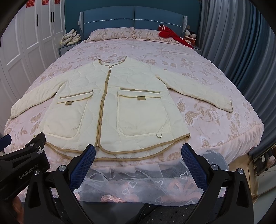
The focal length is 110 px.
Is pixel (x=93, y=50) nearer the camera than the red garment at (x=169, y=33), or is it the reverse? pixel (x=93, y=50)
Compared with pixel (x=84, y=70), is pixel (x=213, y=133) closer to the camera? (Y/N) Y
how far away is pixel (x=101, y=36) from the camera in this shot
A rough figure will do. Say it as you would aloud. one hundred thirteen centimetres
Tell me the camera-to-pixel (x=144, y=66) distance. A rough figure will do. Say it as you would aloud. fifty-five centimetres
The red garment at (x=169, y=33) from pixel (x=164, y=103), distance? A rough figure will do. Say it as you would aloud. one hundred fifty-one centimetres
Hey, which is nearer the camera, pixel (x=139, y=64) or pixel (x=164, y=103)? pixel (x=164, y=103)
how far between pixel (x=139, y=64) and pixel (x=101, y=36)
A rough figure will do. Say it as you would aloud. one hundred thirteen centimetres
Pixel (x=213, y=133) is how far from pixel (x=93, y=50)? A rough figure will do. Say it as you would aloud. one hundred thirteen centimetres
